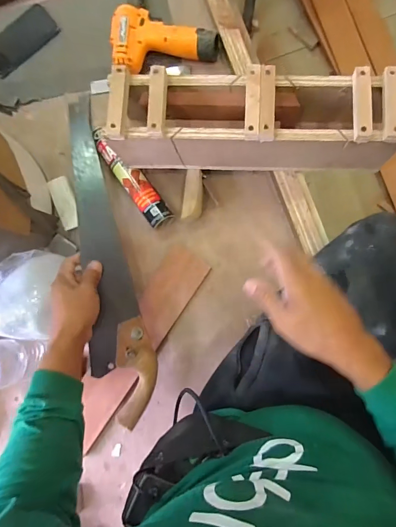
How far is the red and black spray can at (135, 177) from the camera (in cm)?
61.8
